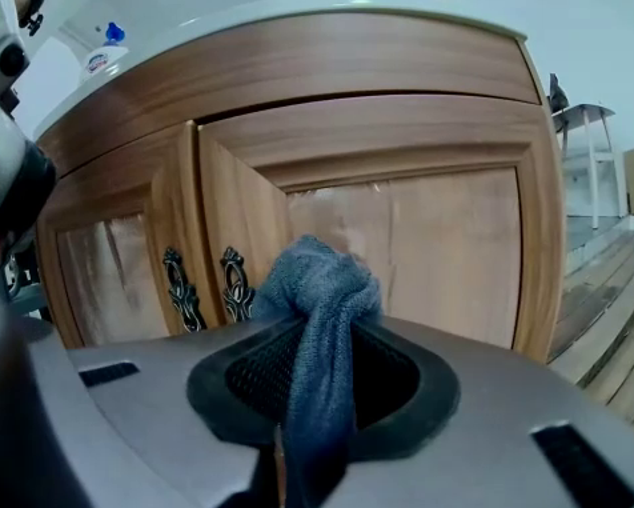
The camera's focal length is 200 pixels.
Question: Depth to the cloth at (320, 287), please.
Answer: roughly 8.0 cm

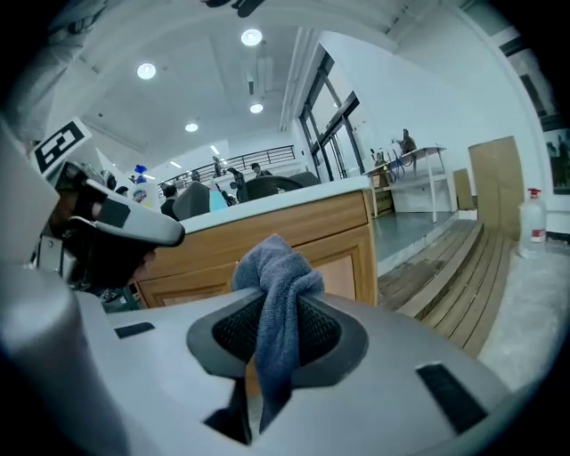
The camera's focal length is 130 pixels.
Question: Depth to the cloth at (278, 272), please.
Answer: roughly 8.6 cm

